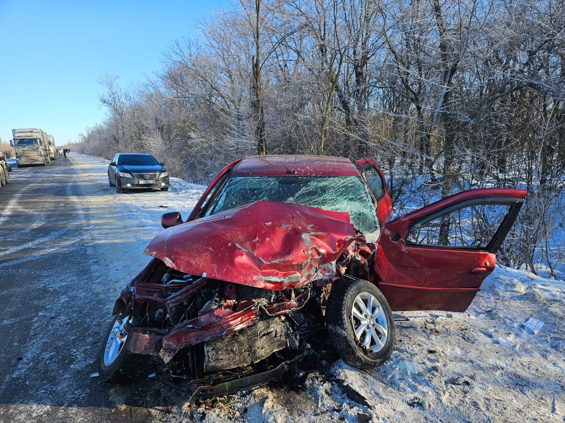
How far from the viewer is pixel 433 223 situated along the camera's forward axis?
606 centimetres

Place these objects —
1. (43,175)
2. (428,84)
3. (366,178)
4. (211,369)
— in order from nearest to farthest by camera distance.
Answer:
(211,369)
(366,178)
(428,84)
(43,175)

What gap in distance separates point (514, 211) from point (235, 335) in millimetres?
2663

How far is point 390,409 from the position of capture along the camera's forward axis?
231 cm

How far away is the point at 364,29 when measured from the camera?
10.4 metres

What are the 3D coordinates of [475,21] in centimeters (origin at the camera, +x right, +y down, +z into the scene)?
(428, -422, 732)

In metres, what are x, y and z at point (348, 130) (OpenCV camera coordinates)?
(2.12, -2.64, 10.70)

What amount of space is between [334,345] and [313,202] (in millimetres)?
1427

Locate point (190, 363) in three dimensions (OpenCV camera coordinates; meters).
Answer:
(-0.61, 1.02, 2.21)

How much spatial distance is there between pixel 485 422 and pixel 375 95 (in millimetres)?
10893

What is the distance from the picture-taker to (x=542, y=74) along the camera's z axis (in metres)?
6.03

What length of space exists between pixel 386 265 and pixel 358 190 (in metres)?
0.96

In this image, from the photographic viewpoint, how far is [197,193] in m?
13.6

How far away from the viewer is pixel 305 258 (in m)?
2.35

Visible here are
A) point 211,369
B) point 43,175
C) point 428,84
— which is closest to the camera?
point 211,369

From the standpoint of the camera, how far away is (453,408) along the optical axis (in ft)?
7.61

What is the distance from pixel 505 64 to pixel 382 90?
16.1ft

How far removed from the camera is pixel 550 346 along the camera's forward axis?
302 cm

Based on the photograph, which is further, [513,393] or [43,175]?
[43,175]

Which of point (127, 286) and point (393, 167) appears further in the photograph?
point (393, 167)

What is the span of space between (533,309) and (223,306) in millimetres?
3516

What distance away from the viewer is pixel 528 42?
6.34 m
